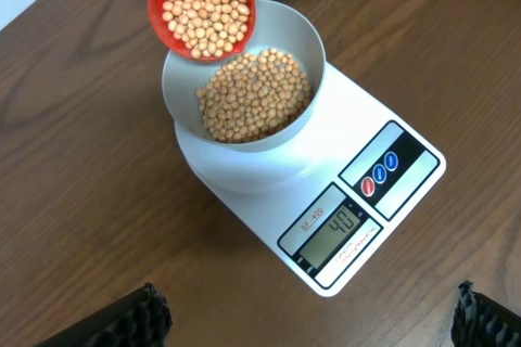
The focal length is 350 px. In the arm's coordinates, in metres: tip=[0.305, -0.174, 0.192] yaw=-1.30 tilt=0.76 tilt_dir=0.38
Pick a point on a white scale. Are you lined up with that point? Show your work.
White scale: pixel (323, 192)
Spot straight below the gripper: (336, 299)
Gap right in the image ≈ -0.008 m
Gap up in the image ≈ 0.083 m
Image right, in the arm's axes = (cos(yaw), sin(yaw)) = (cos(-1.30), sin(-1.30)) = (0.267, -0.964)
Image up, in the arm's axes = (-sin(yaw), cos(yaw)) = (0.964, 0.267)
Move = gap right × image right + gap up × image up = -0.008 × (0.267, -0.964) + 0.083 × (0.964, 0.267) = (0.078, 0.030) m
Goal = tip + move = (0.305, -0.174) + (0.078, 0.030) = (0.383, -0.144) m
Distance to move = √(0.078² + 0.030²) = 0.084 m
Lined up (within 0.02 m)? 0.084 ≥ 0.02, so no
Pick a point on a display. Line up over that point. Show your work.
Display: pixel (333, 233)
Spot straight below the gripper: (336, 299)
Gap right in the image ≈ -0.001 m
Gap up in the image ≈ 0.050 m
Image right, in the arm's axes = (cos(yaw), sin(yaw)) = (cos(-1.30), sin(-1.30)) = (0.267, -0.964)
Image up, in the arm's axes = (-sin(yaw), cos(yaw)) = (0.964, 0.267)
Move = gap right × image right + gap up × image up = -0.001 × (0.267, -0.964) + 0.050 × (0.964, 0.267) = (0.048, 0.014) m
Goal = tip + move = (0.305, -0.174) + (0.048, 0.014) = (0.353, -0.160) m
Distance to move = √(0.048² + 0.014²) = 0.050 m
Lined up already (within 0.02 m)? 0.050 ≥ 0.02, so no
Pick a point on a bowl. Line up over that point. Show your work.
Bowl: pixel (284, 33)
Spot straight below the gripper: (336, 299)
Gap right in the image ≈ -0.036 m
Gap up in the image ≈ 0.202 m
Image right, in the arm's axes = (cos(yaw), sin(yaw)) = (cos(-1.30), sin(-1.30)) = (0.267, -0.964)
Image up, in the arm's axes = (-sin(yaw), cos(yaw)) = (0.964, 0.267)
Move = gap right × image right + gap up × image up = -0.036 × (0.267, -0.964) + 0.202 × (0.964, 0.267) = (0.185, 0.089) m
Goal = tip + move = (0.305, -0.174) + (0.185, 0.089) = (0.490, -0.085) m
Distance to move = √(0.185² + 0.089²) = 0.205 m
Lined up already (within 0.02 m)? 0.205 ≥ 0.02, so no
